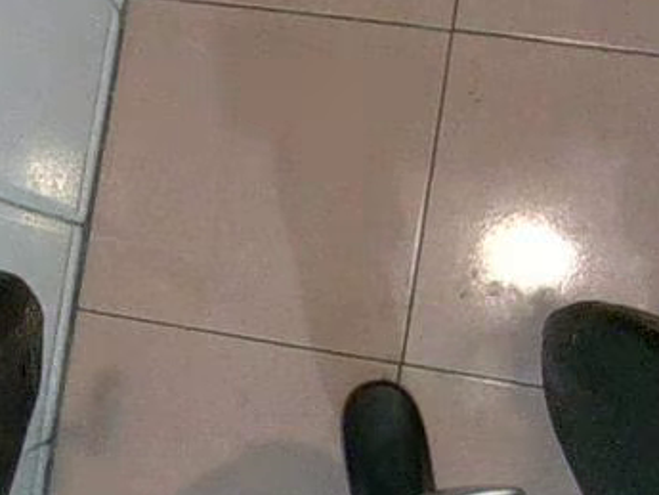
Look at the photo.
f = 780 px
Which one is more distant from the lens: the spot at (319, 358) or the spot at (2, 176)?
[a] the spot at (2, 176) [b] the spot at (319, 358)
[b] the spot at (319, 358)
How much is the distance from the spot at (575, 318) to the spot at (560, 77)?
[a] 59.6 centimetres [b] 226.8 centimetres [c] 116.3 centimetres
[a] 59.6 centimetres
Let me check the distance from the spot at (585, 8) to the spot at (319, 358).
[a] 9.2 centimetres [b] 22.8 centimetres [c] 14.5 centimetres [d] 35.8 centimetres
[d] 35.8 centimetres
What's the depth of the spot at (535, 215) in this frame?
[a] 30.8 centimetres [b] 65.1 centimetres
[b] 65.1 centimetres
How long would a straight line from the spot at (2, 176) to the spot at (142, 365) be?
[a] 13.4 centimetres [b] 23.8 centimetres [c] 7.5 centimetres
[b] 23.8 centimetres
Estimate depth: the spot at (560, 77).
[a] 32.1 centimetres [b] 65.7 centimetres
[b] 65.7 centimetres
